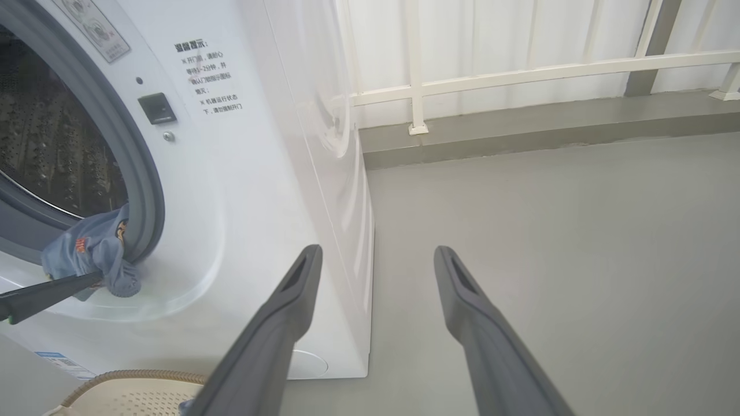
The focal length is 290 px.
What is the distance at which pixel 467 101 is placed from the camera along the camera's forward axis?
1081 mm

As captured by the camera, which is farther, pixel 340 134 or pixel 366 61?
pixel 366 61

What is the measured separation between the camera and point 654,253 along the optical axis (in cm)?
55.8

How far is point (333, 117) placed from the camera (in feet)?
1.224

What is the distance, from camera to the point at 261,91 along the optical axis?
0.182 metres

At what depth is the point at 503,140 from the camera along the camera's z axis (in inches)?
39.15

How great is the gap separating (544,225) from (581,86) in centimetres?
69.7

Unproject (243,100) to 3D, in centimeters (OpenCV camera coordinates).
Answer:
(-8.3, -7.3, 18.5)

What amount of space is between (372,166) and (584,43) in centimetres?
78.3

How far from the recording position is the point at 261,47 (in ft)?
0.584

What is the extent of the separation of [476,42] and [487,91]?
223 millimetres

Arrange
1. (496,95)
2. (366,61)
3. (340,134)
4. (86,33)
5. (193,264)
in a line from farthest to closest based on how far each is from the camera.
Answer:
(496,95) → (366,61) → (340,134) → (193,264) → (86,33)

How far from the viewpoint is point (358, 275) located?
0.448 metres

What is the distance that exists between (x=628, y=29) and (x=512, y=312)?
3.186 ft

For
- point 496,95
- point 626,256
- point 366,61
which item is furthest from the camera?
point 496,95

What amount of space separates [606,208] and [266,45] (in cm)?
84.6

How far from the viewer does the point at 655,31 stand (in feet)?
2.632

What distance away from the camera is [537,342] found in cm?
46.1

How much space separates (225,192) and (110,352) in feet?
1.355

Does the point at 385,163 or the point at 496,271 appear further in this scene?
the point at 385,163

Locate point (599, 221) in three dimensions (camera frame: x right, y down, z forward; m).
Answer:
(0.549, 0.026, 0.664)

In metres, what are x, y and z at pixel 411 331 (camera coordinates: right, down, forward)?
(0.078, 0.221, 0.516)

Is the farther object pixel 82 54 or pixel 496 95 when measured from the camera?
pixel 496 95
